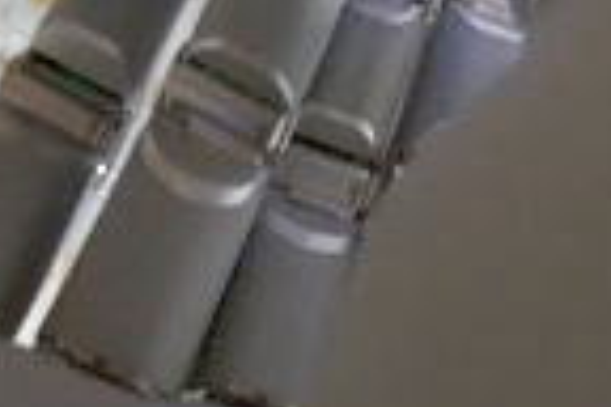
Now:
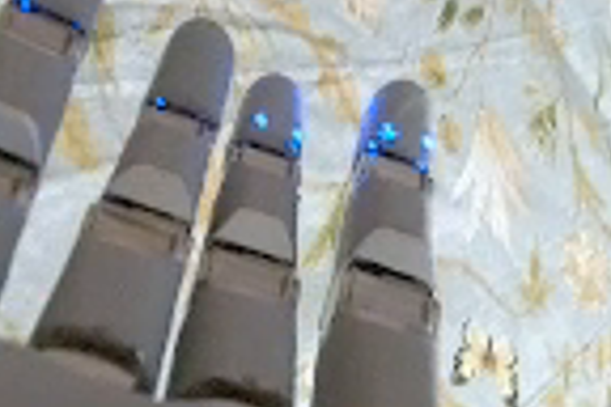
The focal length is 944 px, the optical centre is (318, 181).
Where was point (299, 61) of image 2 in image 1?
out of view
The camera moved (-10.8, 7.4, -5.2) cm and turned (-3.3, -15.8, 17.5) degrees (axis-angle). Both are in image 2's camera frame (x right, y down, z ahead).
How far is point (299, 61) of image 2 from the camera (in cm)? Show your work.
Same point in image 1: out of view, so can't triangulate
Depth: about 57.7 cm
